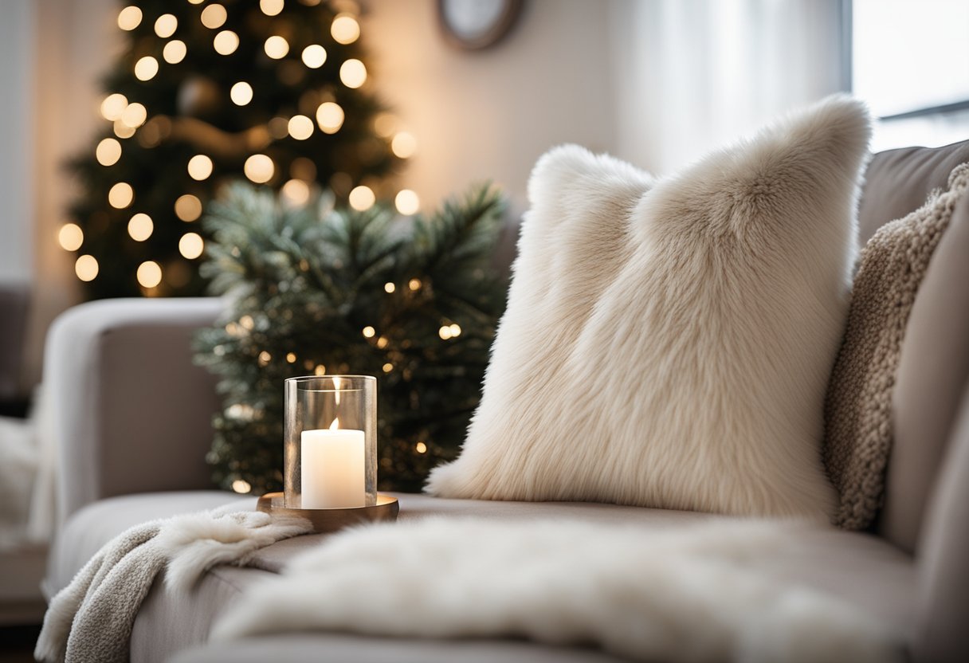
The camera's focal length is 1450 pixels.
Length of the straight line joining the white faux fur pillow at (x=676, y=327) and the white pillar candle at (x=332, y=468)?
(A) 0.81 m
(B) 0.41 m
B

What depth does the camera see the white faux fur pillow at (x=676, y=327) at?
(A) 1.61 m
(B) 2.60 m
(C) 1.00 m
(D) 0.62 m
A

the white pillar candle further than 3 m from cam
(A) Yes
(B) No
B

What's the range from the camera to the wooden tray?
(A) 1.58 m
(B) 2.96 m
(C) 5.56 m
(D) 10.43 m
A

